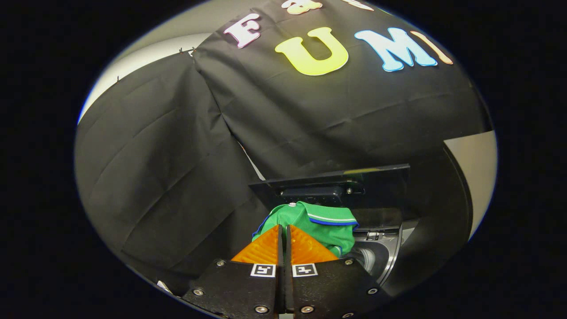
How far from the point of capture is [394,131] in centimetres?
53.6

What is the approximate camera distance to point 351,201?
25.6 cm

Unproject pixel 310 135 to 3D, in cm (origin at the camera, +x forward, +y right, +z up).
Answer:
(69.4, 11.4, 16.9)

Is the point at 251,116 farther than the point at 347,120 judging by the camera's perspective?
Yes

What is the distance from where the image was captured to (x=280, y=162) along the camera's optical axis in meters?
0.80

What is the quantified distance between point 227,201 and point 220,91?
2.329 ft

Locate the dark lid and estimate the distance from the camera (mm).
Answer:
[336, 184], 246 mm

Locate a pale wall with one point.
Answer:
(480,177)

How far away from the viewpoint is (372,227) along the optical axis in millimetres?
290

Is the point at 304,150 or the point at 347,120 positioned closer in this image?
the point at 347,120

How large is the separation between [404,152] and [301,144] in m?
0.55

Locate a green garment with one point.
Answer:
(323,223)

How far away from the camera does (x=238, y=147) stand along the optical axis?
0.77 metres

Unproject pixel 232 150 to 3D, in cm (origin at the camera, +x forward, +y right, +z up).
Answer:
(74.6, -30.0, 9.3)

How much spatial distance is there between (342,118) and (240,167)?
597 mm

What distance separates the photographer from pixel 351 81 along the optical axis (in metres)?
0.50

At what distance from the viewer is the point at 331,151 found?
2.311ft

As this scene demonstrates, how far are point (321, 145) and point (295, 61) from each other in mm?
510

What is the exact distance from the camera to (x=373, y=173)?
203 millimetres

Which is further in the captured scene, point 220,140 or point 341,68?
point 220,140
